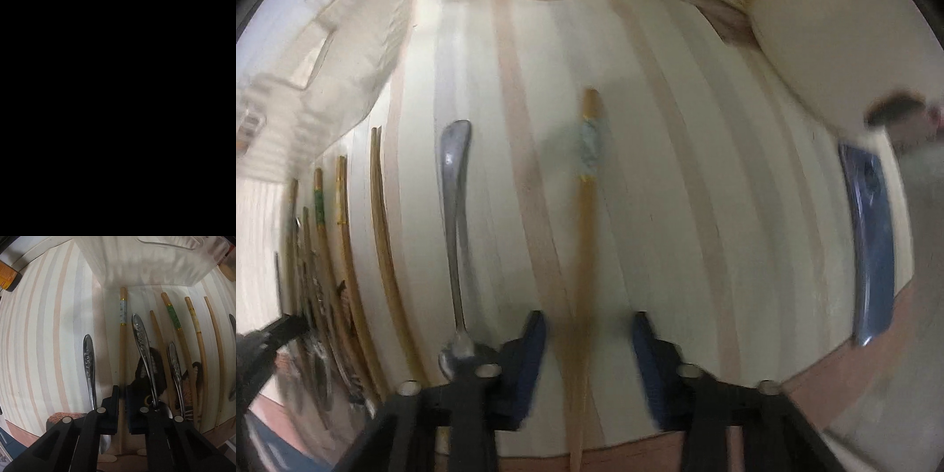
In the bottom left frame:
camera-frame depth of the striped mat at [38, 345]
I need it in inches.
That's 6 inches.
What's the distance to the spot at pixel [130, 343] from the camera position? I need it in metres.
Roughly 0.12 metres.
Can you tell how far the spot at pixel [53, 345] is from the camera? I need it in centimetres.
Depth: 14 centimetres.
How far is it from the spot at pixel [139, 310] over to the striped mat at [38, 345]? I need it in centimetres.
Looks like 15 centimetres.
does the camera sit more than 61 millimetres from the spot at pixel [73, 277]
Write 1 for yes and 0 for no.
1
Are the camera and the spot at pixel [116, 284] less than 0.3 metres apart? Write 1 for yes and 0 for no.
1
